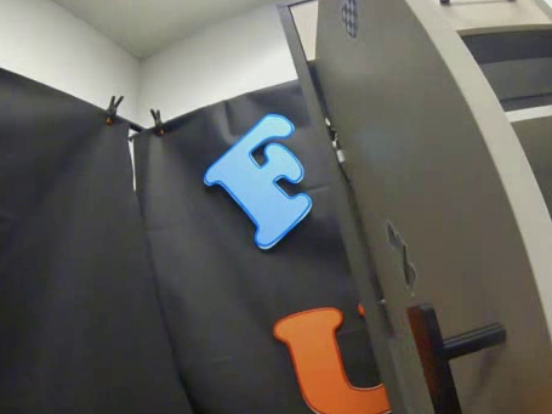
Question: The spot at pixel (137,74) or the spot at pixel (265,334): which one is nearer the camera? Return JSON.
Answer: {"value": "spot at pixel (265,334)"}

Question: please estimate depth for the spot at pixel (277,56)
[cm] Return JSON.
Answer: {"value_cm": 144.9}

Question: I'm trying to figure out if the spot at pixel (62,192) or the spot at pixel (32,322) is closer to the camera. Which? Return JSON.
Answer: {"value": "spot at pixel (32,322)"}

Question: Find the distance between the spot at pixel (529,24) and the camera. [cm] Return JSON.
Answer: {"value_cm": 42.0}

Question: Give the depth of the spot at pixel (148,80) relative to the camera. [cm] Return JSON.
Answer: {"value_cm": 161.4}

